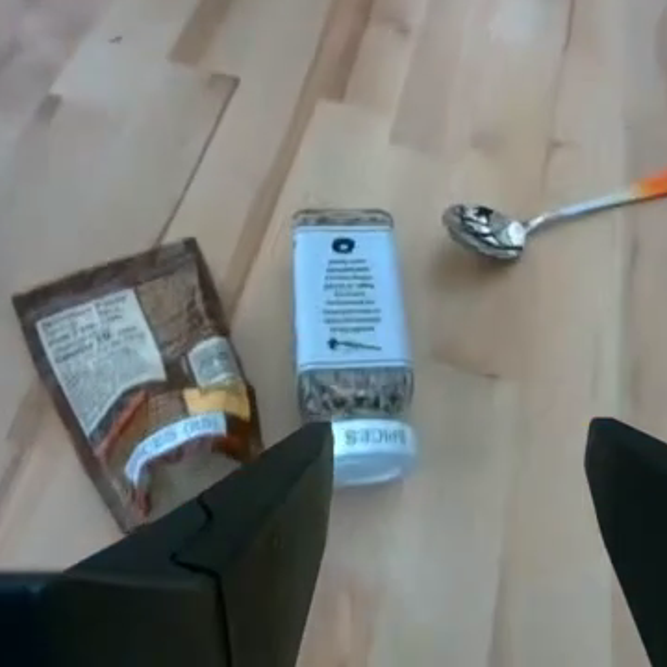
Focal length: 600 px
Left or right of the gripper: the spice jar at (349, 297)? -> Left
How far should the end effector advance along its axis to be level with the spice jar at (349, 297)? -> Around 4.9 inches
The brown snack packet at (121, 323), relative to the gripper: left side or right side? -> Left
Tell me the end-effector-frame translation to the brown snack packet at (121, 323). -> Left: 5.2 inches, down: 0.9 inches, forward: 5.5 inches
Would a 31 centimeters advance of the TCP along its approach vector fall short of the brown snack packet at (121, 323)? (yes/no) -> No
